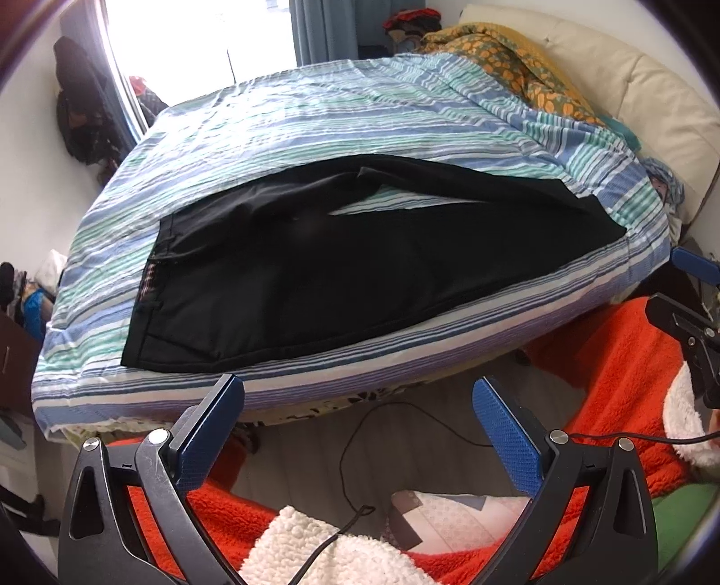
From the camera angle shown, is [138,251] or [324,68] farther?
[324,68]

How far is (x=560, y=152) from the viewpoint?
1.814 ft

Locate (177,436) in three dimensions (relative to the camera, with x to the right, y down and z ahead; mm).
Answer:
(-55, 42, 65)

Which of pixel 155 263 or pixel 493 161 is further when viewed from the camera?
pixel 493 161

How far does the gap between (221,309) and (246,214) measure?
0.163 meters

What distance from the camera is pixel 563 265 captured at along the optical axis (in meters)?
0.352

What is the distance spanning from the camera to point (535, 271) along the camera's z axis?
0.348 meters

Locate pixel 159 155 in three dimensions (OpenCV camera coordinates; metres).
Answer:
(-0.750, -0.551, 0.742)

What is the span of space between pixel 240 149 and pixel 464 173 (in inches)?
23.14

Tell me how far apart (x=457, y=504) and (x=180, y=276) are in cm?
50.6

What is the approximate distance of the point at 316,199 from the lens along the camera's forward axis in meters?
0.439

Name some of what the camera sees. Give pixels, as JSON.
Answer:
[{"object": "black cable", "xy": [342, 458]}]

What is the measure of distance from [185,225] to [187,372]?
1.046 ft

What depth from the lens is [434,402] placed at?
2.434 ft

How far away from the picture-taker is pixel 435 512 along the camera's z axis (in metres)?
0.220

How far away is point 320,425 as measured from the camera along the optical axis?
72.6 cm

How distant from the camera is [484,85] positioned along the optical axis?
0.718 metres

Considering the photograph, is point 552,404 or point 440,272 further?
point 552,404
